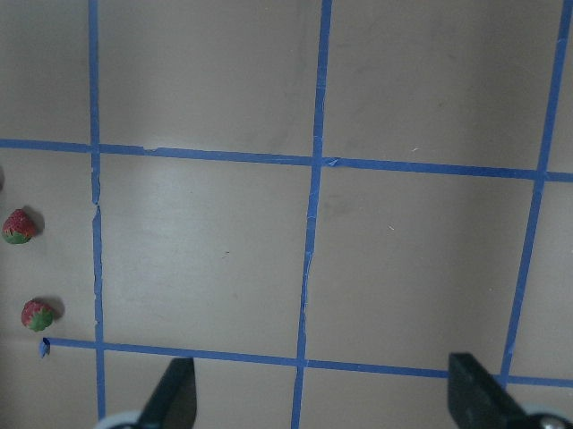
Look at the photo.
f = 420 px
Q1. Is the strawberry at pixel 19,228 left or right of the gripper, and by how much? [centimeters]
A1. My estimate is 31.1 cm to the left.

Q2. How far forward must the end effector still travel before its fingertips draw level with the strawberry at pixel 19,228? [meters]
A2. About 0.295 m.

